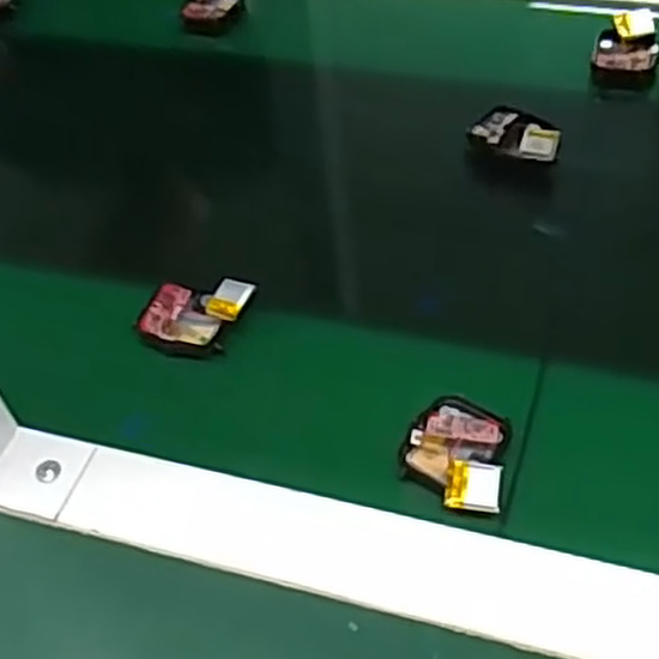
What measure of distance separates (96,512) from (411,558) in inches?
5.65

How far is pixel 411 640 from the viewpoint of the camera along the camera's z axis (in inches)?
13.13

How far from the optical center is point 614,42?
0.56m

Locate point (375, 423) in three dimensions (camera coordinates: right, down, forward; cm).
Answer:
(2.0, 4.2, 40.3)

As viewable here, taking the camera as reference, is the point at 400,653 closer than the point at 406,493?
Yes

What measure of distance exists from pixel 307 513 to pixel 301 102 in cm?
43.1

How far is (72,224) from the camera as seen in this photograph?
122.2 cm

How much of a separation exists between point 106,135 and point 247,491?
2.942 feet

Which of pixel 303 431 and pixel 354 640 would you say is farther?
pixel 303 431

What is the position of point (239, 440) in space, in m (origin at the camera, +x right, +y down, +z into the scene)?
(-0.039, 0.048, 0.394)

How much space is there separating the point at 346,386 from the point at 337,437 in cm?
3.3

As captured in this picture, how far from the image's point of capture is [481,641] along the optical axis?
0.33 meters

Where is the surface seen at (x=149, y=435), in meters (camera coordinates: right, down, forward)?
(-0.077, 0.046, 0.391)

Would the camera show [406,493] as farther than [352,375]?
No

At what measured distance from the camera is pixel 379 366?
43.5 cm

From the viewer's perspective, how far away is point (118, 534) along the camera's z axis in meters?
0.38

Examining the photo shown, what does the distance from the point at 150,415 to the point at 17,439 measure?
0.06 metres

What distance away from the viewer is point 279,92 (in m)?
0.75

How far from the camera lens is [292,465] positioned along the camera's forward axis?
38.6 cm

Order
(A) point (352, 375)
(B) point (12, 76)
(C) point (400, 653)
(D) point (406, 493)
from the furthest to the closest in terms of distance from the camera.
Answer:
(B) point (12, 76) → (A) point (352, 375) → (D) point (406, 493) → (C) point (400, 653)

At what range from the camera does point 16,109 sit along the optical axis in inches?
44.65

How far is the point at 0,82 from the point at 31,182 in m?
0.13

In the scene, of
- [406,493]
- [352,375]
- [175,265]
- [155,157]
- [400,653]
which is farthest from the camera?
[155,157]
